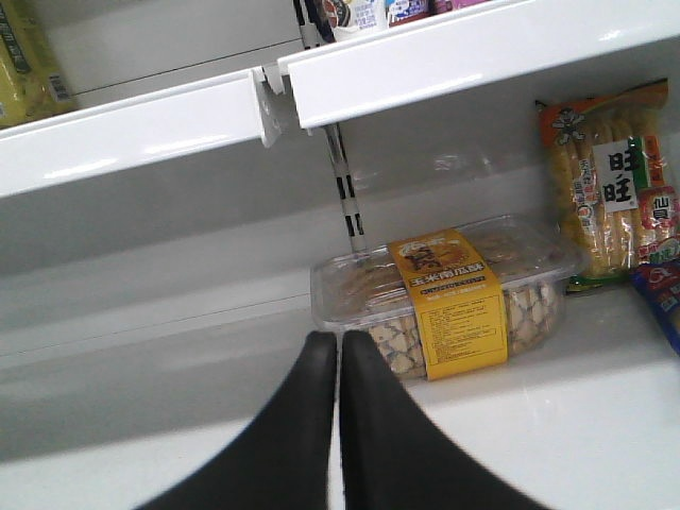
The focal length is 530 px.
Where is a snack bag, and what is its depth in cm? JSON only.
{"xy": [617, 199], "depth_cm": 58.3}
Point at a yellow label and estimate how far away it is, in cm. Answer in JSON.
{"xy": [454, 291], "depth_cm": 46.6}
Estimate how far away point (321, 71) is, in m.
0.243
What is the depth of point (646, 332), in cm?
49.7
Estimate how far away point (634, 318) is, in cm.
52.1
